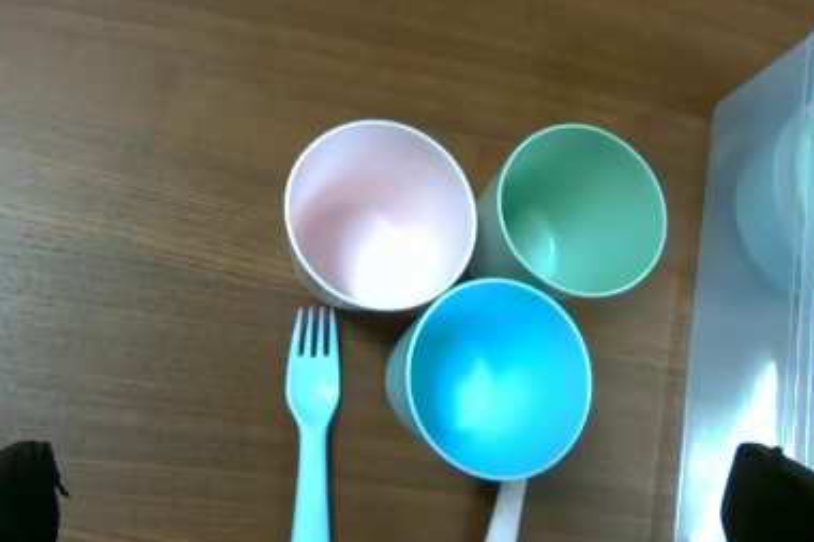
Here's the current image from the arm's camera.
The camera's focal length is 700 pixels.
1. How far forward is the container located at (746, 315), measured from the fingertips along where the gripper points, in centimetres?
21.7
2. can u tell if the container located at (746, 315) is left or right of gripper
right
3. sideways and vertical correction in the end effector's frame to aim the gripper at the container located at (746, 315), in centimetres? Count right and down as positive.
(17.2, 11.5)
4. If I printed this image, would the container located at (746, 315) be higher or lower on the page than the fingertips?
higher
